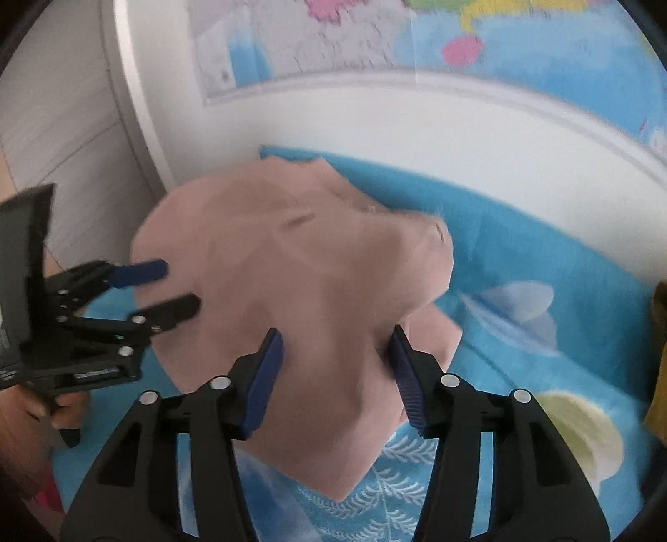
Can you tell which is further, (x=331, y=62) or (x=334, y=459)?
(x=331, y=62)

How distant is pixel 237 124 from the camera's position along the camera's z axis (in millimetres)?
413

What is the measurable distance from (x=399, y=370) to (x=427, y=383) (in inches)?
0.92

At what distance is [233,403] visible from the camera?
6.8cm

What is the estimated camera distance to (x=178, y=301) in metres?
0.15

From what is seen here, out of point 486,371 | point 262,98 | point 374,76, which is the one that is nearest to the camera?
point 486,371

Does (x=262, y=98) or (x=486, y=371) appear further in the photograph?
(x=262, y=98)

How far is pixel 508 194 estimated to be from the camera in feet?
0.65

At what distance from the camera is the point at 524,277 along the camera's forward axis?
18.6cm

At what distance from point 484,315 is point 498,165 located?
0.14 metres

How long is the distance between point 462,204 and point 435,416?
22.7cm

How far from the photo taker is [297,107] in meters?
0.31

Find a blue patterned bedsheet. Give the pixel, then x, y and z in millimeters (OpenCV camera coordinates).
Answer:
(542, 334), at (167, 50, 147)

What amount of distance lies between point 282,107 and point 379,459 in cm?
41.6

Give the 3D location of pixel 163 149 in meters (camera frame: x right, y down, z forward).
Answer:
(-0.724, -0.524, 0.850)

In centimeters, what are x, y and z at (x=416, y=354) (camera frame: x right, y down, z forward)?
(3.3, 3.2, 9.1)

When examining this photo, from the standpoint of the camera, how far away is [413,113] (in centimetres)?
21.3

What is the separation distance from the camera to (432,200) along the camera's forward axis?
25.9 centimetres
